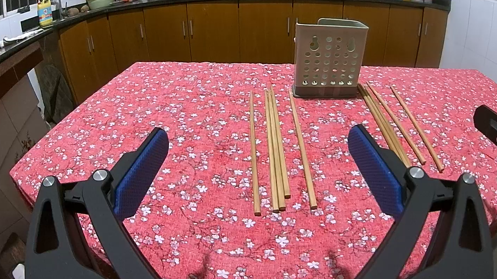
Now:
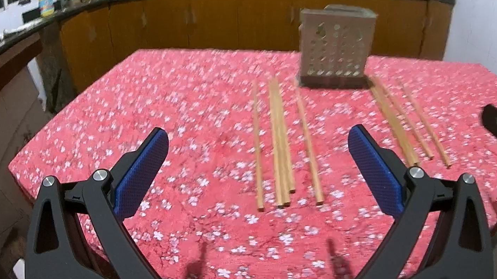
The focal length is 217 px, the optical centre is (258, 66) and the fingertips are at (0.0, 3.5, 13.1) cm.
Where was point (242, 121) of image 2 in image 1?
[239, 131]
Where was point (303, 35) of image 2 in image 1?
[298, 47]
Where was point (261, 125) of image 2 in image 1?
[258, 135]
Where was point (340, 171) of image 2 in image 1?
[333, 177]
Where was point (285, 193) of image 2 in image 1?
[280, 198]
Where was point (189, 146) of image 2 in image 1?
[188, 155]
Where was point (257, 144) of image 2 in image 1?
[254, 152]
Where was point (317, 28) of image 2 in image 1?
[312, 40]
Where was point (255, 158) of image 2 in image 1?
[252, 166]
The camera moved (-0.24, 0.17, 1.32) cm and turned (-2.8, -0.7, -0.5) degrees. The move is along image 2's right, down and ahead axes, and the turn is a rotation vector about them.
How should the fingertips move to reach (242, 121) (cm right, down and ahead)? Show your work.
Match in image 1: (239, 131)
Lens distortion: small
Corrected for the turn = (239, 131) rotated by (2.8, 0.7, 0.5) degrees = (241, 119)
Parallax in y = 119 − 121 = -2 px, too small to triangulate
Depth by eye ≈ 31.0 cm
Right of the camera ≈ -2.4 cm
Down from the camera ≈ 8.2 cm
From the fingertips = (right, down, depth) − fingertips = (-2.4, 8.2, 31.0) − (0.0, 3.5, 13.1) = (-2.4, 4.7, 17.9) cm
Would the fingertips close on that exact spot? no
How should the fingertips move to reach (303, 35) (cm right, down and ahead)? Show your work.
Match in image 1: (298, 47)
Lens distortion: small
Corrected for the turn = (298, 47) rotated by (2.8, 0.7, 0.5) degrees = (301, 37)
Parallax in x = 301 − 303 = -2 px, too small to triangulate
Depth by eye ≈ 35.8 cm
Right of the camera ≈ 7.6 cm
Down from the camera ≈ -5.2 cm
From the fingertips = (right, down, depth) − fingertips = (7.6, -5.2, 35.8) − (0.0, 3.5, 13.1) = (7.6, -8.7, 22.7) cm
Would the fingertips close on that exact spot? no
